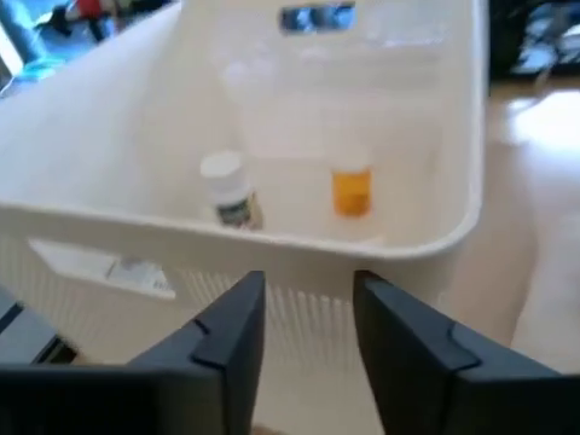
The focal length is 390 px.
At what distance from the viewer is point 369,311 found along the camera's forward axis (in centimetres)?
8.9

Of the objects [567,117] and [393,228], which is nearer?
[393,228]

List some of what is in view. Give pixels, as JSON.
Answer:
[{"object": "bin", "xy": [404, 242]}]

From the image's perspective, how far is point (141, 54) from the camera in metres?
0.368

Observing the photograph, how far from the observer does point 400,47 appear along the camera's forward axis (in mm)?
402

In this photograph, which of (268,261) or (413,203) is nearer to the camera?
(268,261)

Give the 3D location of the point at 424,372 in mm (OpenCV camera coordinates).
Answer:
(22, 25, 64)

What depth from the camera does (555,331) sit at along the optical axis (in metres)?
0.268

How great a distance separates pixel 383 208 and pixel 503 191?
0.142 metres

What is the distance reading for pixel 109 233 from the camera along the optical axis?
145mm

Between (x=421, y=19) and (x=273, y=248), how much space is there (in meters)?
0.354

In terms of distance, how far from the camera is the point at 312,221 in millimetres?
430

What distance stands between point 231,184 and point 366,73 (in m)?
0.199

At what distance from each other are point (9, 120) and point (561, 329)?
39.9cm

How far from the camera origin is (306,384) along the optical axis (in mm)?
188

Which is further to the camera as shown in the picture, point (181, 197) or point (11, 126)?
point (181, 197)

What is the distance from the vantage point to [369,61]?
41.9 centimetres

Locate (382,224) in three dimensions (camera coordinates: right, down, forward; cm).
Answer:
(9.5, 0.7, 41.5)
